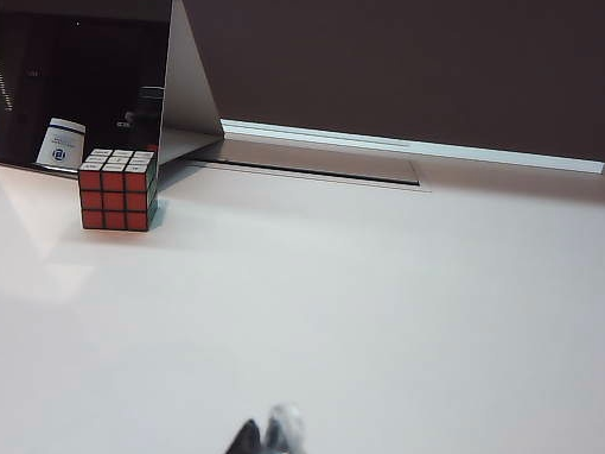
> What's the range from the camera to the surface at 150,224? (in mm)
512mm
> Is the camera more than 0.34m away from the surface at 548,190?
yes
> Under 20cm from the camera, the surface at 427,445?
no
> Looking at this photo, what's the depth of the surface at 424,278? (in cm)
48.3cm
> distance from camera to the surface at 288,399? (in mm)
335mm
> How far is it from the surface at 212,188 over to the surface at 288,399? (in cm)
32.9cm
